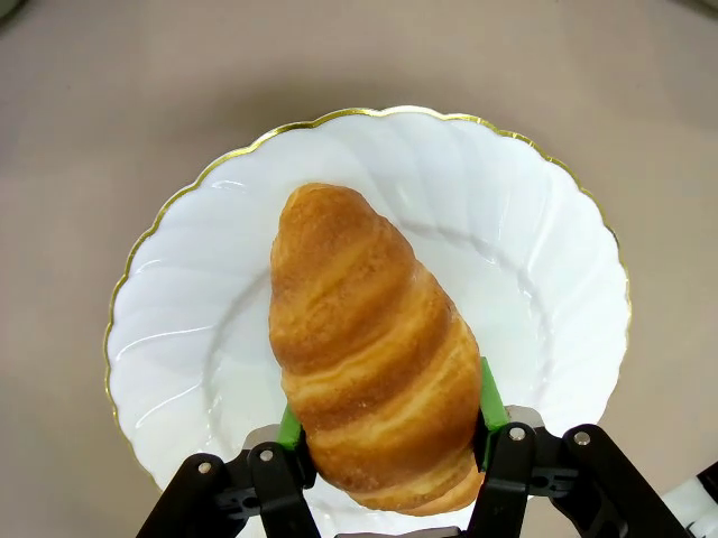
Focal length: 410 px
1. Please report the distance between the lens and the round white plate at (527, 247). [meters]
Roughly 0.140m.
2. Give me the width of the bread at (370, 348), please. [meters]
Best guess: 0.056m.
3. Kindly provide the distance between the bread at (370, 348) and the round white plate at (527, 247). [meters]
My estimate is 0.075m.
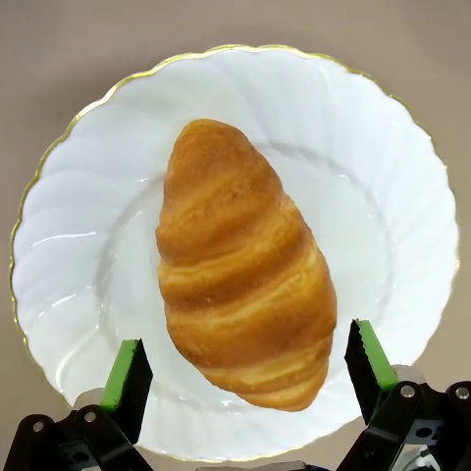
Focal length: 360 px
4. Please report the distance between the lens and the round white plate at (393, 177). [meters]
Roughly 0.147m.
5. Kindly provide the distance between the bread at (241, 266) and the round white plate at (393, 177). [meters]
My estimate is 0.087m.
